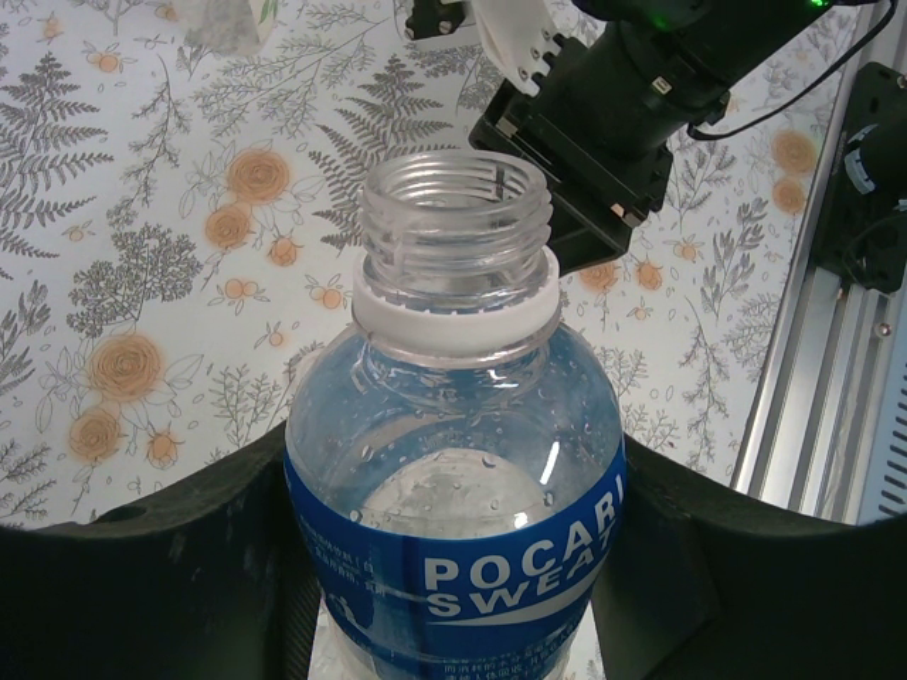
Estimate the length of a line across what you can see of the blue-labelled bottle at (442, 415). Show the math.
Actual size ≈ 6.8 cm
Opposite edges: (291, 415), (618, 415)
Apparent size = 618 - 291 = 327 px
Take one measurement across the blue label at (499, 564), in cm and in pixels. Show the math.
Actual size ≈ 5.6 cm
Opposite edges: (318, 572), (601, 560)
Apparent size = √((601 - 318)² + (572 - 560)²) = 283 px
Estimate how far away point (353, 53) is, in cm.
40.2
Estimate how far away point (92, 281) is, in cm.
33.8
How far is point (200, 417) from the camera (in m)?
0.329
